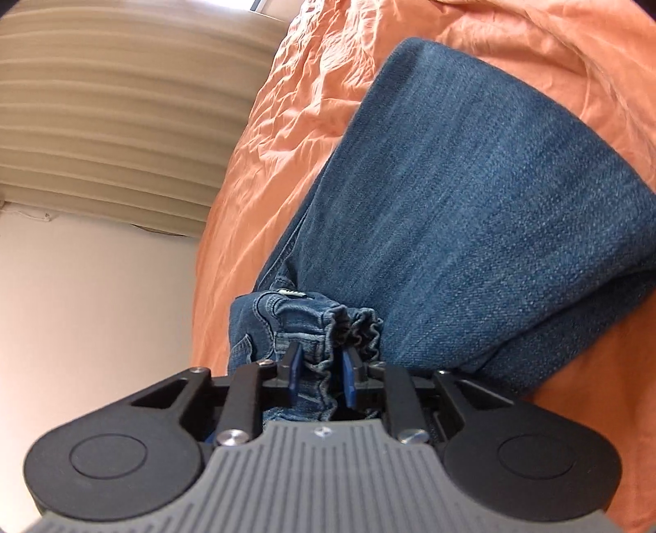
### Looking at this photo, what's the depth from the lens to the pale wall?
4.4 ft

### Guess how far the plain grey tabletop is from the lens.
Not in this picture

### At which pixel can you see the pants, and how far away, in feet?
(484,197), 0.4 ft

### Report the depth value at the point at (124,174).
4.7 ft

